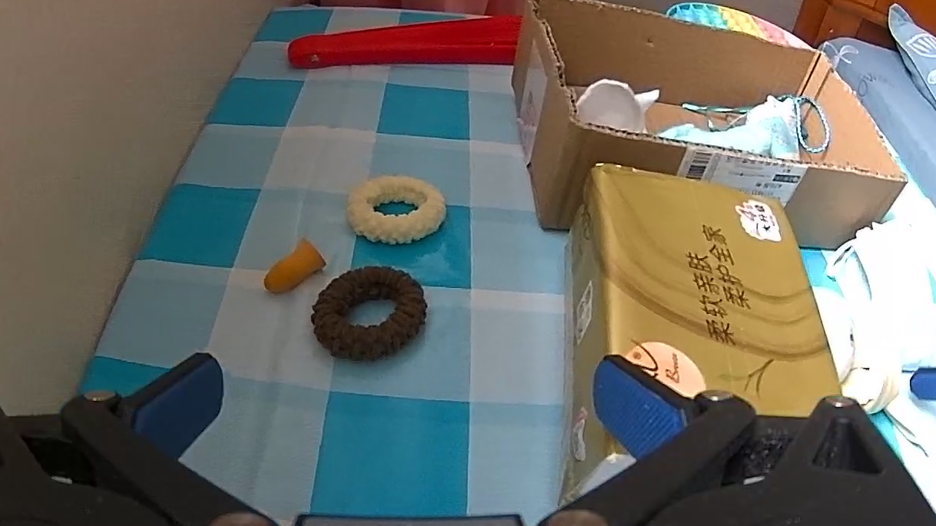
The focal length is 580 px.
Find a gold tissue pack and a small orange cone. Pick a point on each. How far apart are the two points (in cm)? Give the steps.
Gold tissue pack: pixel (691, 292), depth ≈ 17.9 cm
Small orange cone: pixel (293, 267), depth ≈ 24.8 cm
Offset across the image ≈ 14.8 cm
Depth offset = 24.8 − 17.9 = 6.9 cm
Total distance = √(offset across the image² + depth offset²) = √(14.8² + 6.9²) = 16.3 cm
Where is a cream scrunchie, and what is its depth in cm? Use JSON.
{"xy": [397, 210], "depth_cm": 28.9}
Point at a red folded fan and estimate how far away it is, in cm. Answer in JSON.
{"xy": [406, 47], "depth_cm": 39.5}
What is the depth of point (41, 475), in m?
0.06
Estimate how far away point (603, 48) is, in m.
0.34
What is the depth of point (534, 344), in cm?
23.8
